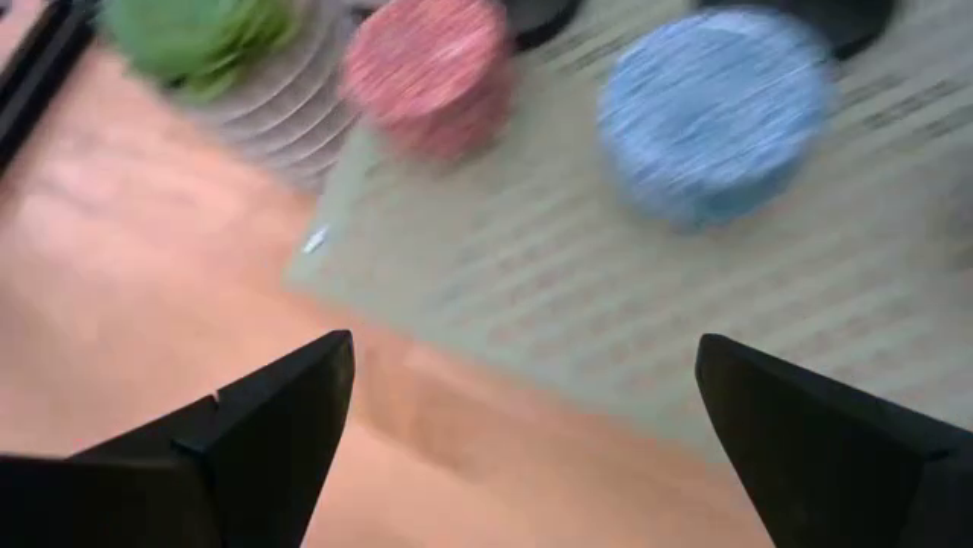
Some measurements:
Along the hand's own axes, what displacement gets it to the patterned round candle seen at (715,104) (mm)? 57 millimeters right; 51 millimeters up; 57 millimeters forward
